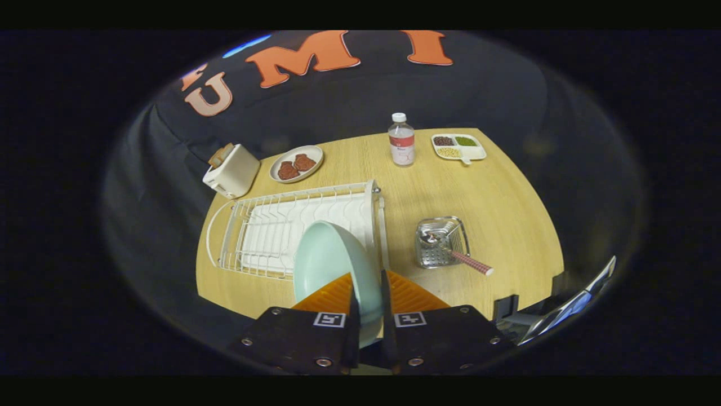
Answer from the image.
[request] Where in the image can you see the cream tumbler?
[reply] not in the image
[request] closer one? point (370, 107) / the dish rack
[reply] the dish rack
[request] Point to a divided tray.
[reply] (459, 147)
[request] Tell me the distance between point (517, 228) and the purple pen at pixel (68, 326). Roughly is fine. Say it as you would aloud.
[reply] no purple pen in this image
